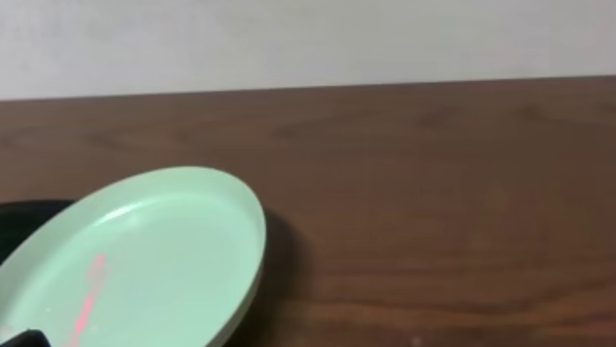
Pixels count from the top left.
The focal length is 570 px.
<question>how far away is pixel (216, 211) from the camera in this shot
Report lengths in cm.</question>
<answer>38.5 centimetres</answer>
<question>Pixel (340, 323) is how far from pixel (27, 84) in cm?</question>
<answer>53.8 centimetres</answer>
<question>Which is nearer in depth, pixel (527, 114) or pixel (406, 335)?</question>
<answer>Pixel (406, 335)</answer>
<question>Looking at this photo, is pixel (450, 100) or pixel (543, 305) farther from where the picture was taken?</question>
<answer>Pixel (450, 100)</answer>
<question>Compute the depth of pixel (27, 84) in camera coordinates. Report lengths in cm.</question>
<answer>68.6 centimetres</answer>
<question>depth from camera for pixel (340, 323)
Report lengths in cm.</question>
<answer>33.3 centimetres</answer>
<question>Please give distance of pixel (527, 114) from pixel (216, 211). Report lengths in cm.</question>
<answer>31.1 centimetres</answer>
